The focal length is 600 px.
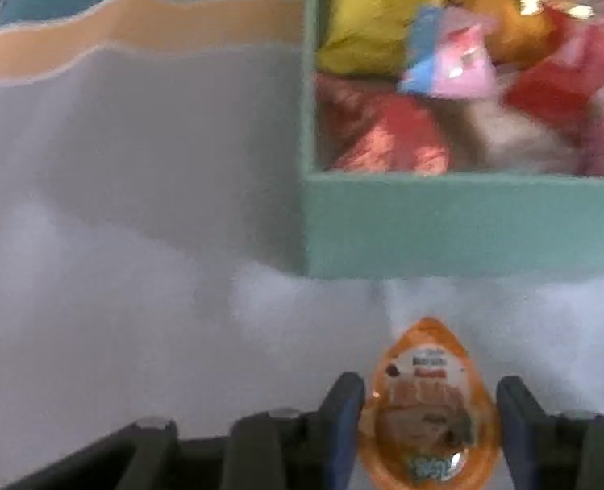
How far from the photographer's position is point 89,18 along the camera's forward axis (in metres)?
0.319

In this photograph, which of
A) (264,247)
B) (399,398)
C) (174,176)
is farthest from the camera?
(174,176)

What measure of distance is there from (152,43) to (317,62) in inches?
3.78

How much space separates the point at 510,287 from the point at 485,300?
1.2 centimetres

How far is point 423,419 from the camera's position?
14.1 cm

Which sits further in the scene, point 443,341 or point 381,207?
point 381,207

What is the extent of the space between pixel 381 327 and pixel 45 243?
141 mm

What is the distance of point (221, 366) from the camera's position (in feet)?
0.676

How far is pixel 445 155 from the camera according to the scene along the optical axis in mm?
238

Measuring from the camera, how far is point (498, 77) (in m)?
0.253

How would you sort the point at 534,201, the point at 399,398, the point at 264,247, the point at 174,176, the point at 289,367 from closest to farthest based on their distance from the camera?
the point at 399,398, the point at 534,201, the point at 289,367, the point at 264,247, the point at 174,176

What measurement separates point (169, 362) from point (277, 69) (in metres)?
0.156

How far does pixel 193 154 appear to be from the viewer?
0.260 metres

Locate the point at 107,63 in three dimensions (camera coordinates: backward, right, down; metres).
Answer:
(-0.294, -0.104, -0.093)

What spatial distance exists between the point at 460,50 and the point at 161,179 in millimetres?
138

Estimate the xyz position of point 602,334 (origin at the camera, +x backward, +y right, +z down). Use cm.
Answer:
(-20.8, 11.4, 3.5)

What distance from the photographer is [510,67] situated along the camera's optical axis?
0.272 meters

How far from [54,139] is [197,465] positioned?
0.713 ft

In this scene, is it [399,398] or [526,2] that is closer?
[399,398]

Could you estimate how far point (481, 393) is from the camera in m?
0.142

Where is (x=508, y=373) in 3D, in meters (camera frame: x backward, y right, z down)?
(-0.201, 0.072, 0.046)

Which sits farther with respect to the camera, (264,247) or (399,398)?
(264,247)

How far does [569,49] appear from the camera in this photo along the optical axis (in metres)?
0.232
